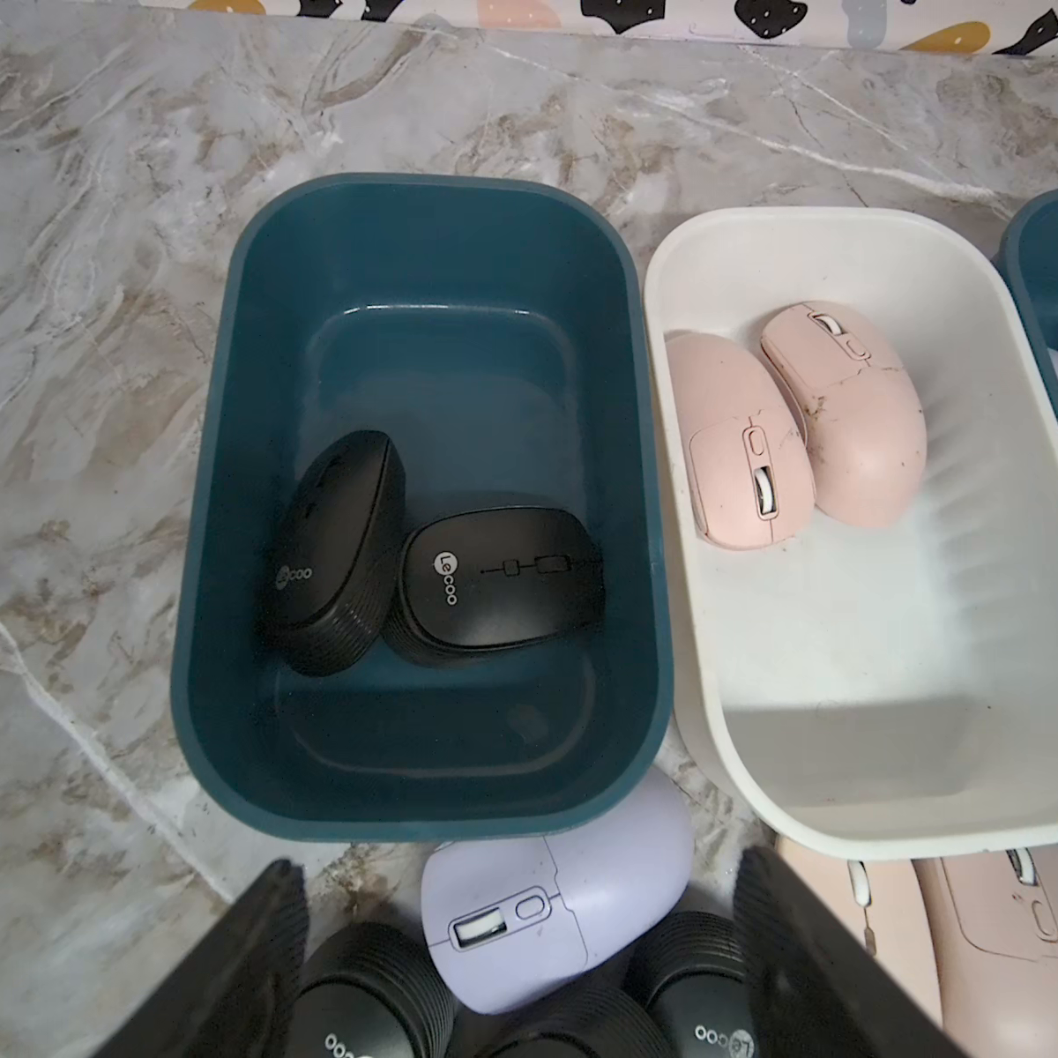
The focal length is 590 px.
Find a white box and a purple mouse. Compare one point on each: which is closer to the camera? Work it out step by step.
White box: at (1046, 733), depth ≈ 23.2 cm
Purple mouse: at (599, 869), depth ≈ 20.8 cm
Comparison: 20.8 < 23.2
Answer: purple mouse
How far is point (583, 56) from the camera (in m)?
0.37
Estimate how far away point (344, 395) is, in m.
0.28
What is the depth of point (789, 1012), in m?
0.08
